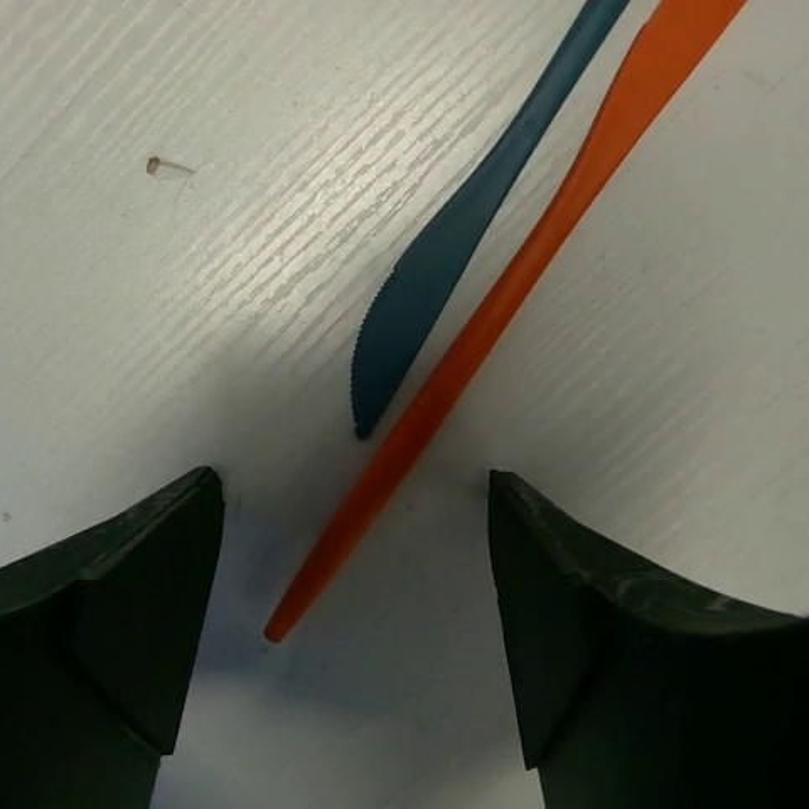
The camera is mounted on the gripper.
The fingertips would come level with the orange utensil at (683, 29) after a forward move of 61 millimeters.
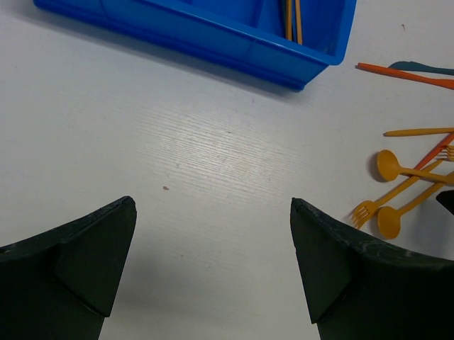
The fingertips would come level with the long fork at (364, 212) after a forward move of 106 millimeters.
